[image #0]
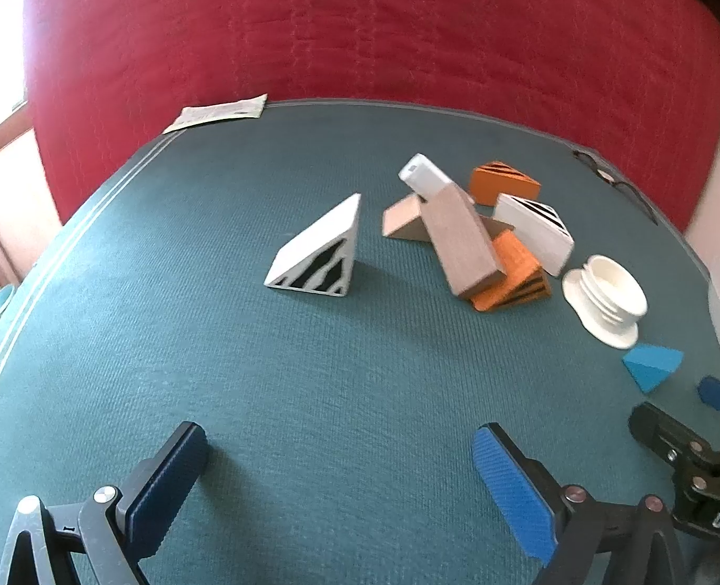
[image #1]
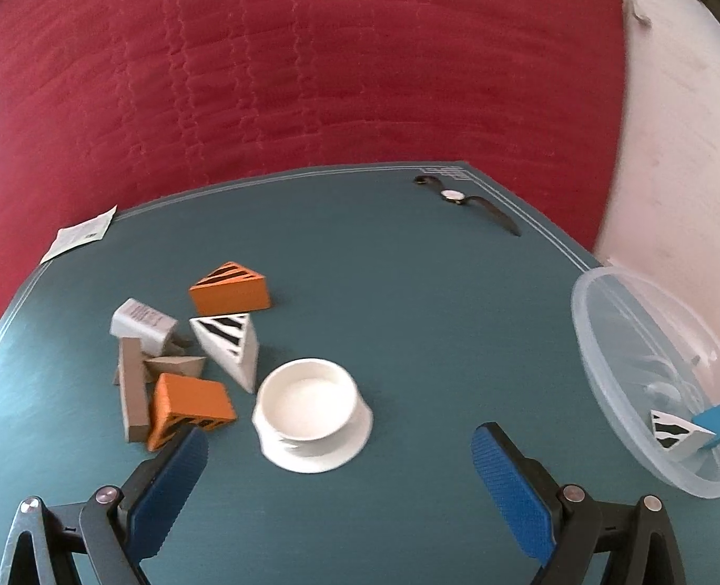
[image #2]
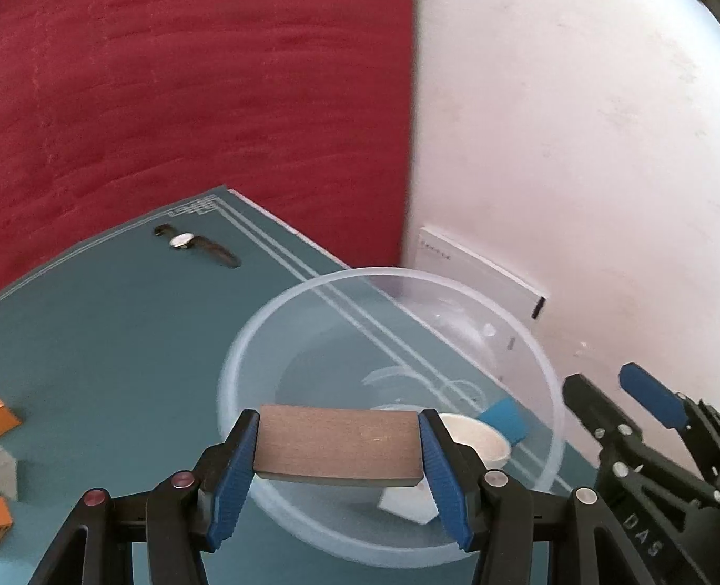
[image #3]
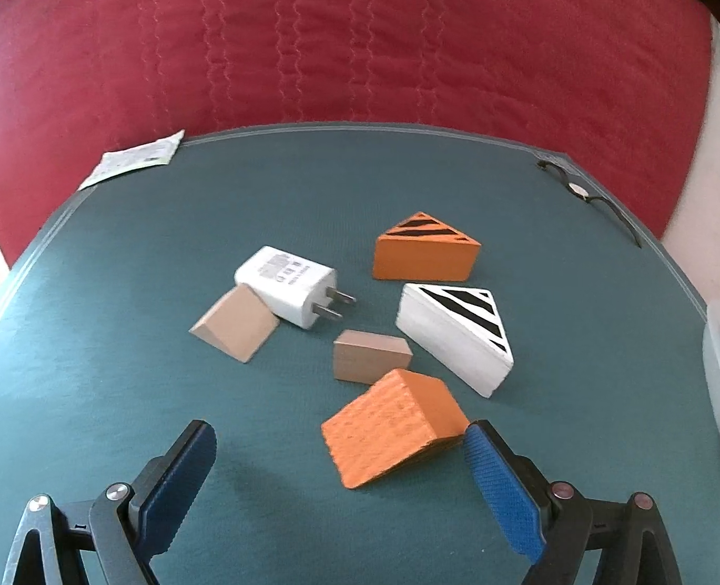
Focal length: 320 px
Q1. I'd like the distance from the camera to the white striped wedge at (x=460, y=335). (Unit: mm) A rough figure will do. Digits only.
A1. 133

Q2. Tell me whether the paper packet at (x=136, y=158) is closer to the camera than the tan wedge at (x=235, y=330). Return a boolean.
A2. false

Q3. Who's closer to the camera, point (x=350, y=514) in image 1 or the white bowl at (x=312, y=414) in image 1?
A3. point (x=350, y=514) in image 1

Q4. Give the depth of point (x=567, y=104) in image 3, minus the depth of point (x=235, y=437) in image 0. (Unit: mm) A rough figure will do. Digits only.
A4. 311

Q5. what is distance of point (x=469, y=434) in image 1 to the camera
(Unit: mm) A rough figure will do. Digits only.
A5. 160

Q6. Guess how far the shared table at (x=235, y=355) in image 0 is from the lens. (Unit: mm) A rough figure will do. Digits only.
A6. 132

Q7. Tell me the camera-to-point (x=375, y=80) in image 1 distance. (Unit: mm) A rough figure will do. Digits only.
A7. 460

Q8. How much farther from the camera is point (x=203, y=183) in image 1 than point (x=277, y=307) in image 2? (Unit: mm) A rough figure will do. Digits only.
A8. 254

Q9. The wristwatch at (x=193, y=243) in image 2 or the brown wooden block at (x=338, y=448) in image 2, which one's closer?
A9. brown wooden block

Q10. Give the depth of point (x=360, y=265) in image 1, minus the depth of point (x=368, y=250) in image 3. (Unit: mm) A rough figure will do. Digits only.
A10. 78

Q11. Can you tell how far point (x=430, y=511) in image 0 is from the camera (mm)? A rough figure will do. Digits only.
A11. 91

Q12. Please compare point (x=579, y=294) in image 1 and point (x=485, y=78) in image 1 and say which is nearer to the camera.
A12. point (x=579, y=294) in image 1

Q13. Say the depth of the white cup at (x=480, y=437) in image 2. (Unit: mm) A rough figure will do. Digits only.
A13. 157

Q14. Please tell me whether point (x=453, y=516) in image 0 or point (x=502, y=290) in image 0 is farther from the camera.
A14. point (x=502, y=290) in image 0

